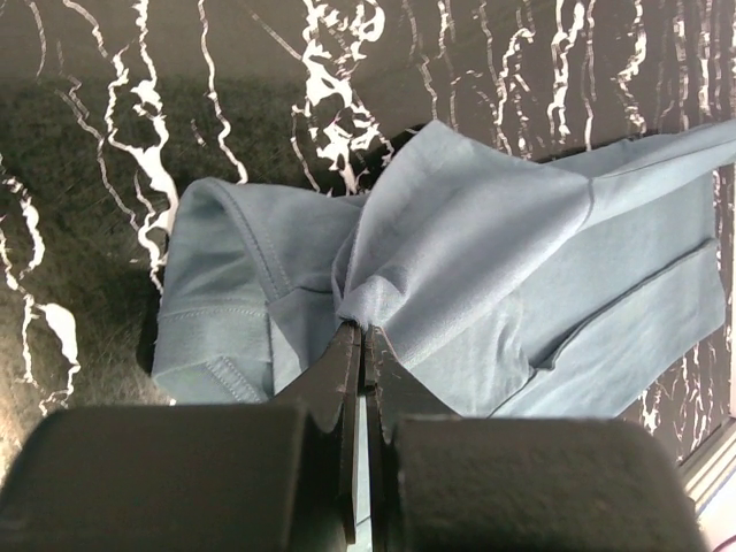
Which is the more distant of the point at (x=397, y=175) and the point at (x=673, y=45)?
Checking the point at (x=397, y=175) against the point at (x=673, y=45), the farther from the camera turns out to be the point at (x=673, y=45).
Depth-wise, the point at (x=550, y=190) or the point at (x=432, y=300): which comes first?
Looking at the point at (x=550, y=190) and the point at (x=432, y=300), the camera sits closer to the point at (x=432, y=300).
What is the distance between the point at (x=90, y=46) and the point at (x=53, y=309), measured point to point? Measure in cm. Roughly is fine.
The real-world distance between the point at (x=90, y=46) and the point at (x=53, y=309) is approximately 11cm.
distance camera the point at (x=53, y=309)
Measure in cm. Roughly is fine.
The point at (x=53, y=309) has a depth from the camera of 19cm.
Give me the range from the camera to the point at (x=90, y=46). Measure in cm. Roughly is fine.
The distance between the lens and the point at (x=90, y=46) is 18cm.
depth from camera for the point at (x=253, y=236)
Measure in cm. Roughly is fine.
Measured from the camera, the point at (x=253, y=236) is 19cm away.
